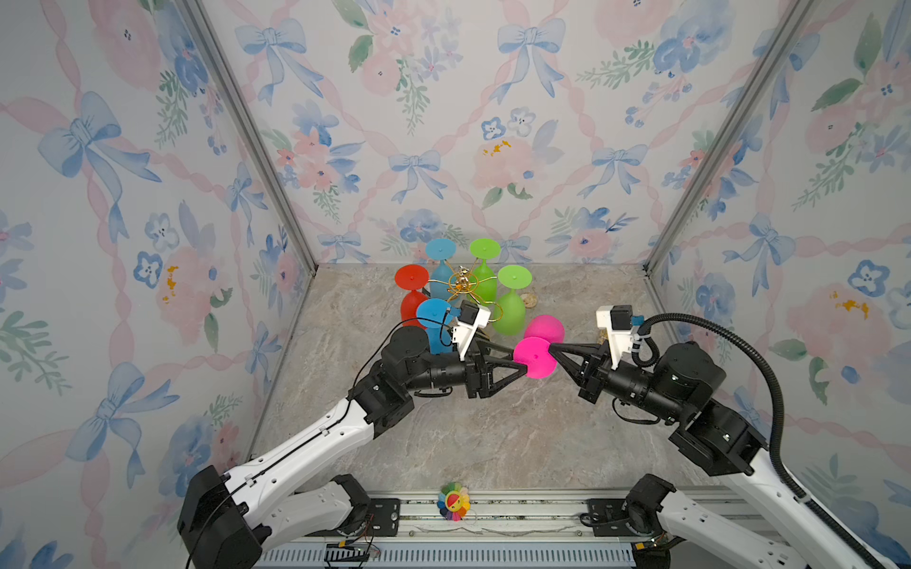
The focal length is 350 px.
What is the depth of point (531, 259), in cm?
125.6
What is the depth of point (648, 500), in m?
0.655
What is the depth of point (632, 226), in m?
1.144
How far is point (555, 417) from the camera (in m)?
0.898
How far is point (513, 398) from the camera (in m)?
0.931
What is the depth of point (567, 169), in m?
1.000
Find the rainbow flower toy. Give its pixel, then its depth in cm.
(453, 501), 76.8 cm
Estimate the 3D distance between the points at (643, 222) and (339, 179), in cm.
94.6
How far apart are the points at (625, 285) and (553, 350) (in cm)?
72.7
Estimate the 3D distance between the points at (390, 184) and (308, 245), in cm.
38.8
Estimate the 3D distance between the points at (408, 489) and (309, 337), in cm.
52.2
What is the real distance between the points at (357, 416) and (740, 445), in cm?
51.1
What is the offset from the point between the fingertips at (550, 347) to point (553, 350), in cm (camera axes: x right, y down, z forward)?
0.3, 0.4, -0.6
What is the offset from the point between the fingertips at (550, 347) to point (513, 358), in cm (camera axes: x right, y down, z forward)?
-5.9, 2.2, 3.0
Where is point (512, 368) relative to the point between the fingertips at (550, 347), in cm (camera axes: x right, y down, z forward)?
-6.8, 3.0, -2.7
